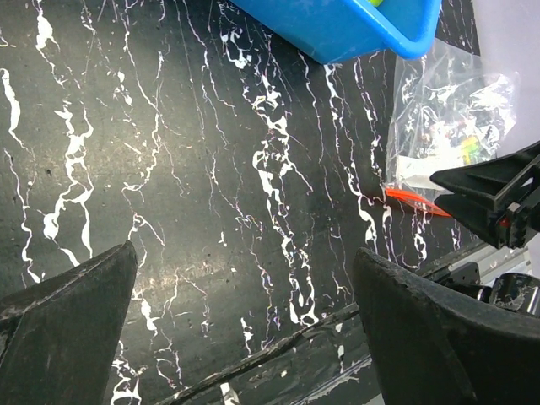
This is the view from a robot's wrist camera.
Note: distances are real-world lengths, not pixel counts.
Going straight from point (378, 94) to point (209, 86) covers 0.265 m.
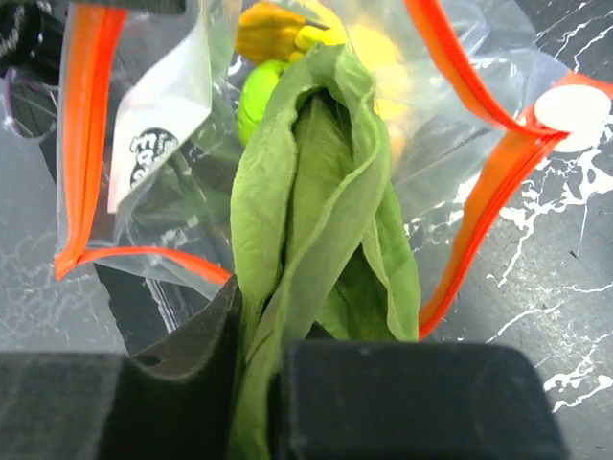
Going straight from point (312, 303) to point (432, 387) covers 0.067 m.
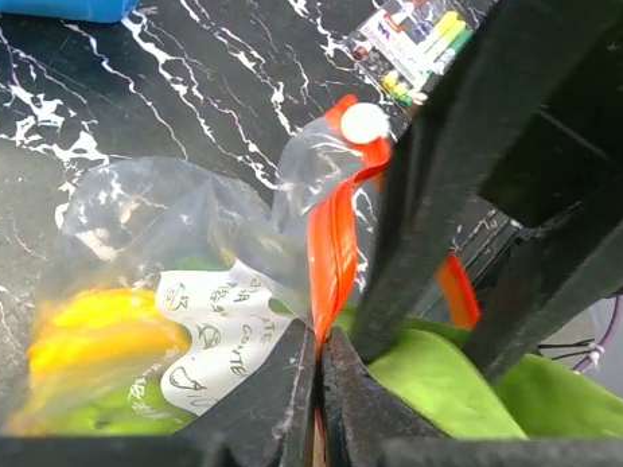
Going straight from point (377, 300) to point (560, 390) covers 0.073 m.
